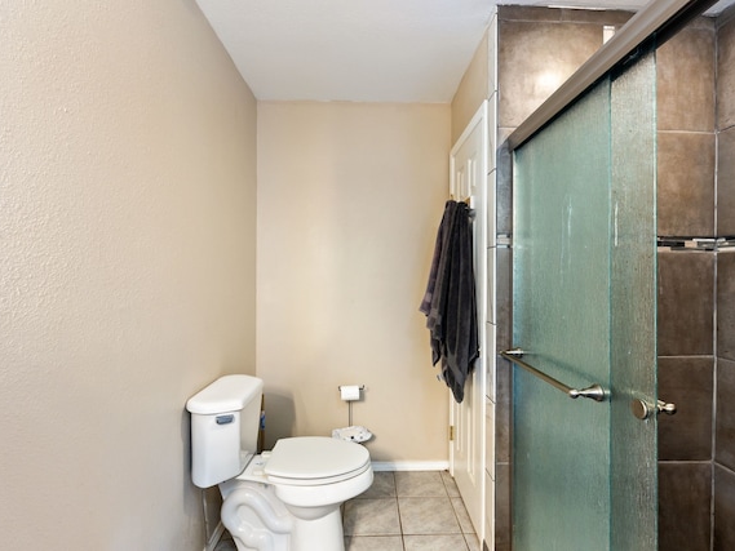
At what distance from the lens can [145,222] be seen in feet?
4.07

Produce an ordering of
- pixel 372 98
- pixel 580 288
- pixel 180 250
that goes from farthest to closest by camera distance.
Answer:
pixel 372 98 > pixel 180 250 > pixel 580 288

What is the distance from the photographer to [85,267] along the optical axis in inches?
38.7

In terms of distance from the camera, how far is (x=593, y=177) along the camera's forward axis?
111cm

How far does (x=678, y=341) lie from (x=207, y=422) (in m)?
1.92

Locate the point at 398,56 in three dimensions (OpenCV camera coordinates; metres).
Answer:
(0.16, -1.11, 1.99)

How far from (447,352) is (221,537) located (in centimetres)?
138

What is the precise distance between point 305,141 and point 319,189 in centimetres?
31

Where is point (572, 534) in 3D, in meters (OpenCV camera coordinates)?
(0.64, 0.81, 1.21)

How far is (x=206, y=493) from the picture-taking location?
1749mm

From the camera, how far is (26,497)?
0.81 m

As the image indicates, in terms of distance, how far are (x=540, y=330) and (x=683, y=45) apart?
134cm

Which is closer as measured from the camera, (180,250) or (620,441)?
(620,441)

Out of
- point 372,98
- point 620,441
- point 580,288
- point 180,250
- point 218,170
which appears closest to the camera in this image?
point 620,441

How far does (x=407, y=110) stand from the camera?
2507mm

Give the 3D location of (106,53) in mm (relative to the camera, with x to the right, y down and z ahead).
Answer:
(-681, -581, 1051)

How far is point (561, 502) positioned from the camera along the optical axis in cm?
128

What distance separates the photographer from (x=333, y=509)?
163 cm

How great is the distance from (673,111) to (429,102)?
132cm

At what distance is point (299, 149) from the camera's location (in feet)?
8.21

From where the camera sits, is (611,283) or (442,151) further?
(442,151)

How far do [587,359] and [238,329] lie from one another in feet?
5.51

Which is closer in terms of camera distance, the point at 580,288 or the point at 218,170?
the point at 580,288
